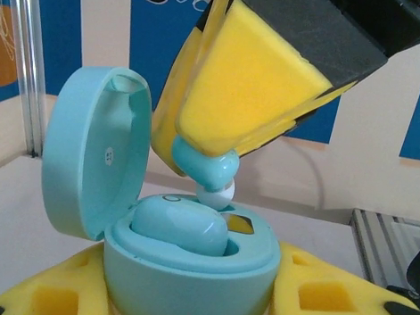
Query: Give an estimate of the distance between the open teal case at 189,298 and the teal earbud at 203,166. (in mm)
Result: Around 38 millimeters, point to point.
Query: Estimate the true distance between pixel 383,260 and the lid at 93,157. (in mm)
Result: roughly 606 millimeters
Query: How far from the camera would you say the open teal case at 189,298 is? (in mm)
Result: I'd say 68 millimeters.
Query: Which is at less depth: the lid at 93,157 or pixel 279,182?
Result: The lid at 93,157 is in front.
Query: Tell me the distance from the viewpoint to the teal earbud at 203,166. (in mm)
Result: Around 98 millimeters.
